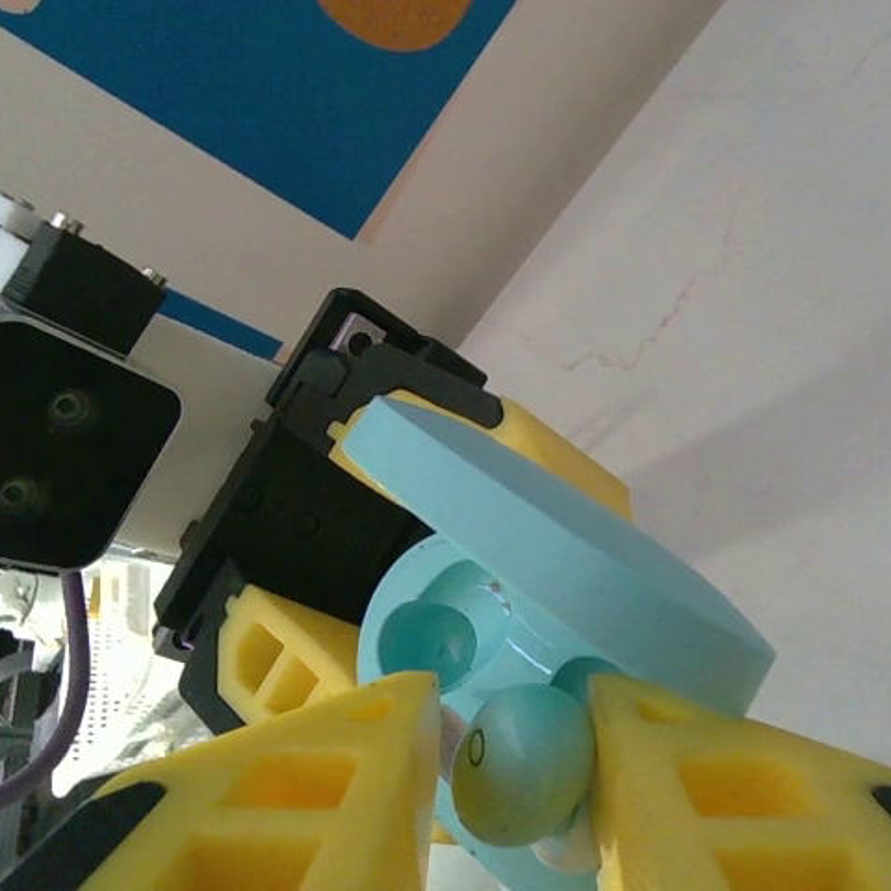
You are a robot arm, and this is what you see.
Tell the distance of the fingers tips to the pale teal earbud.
0.6 in
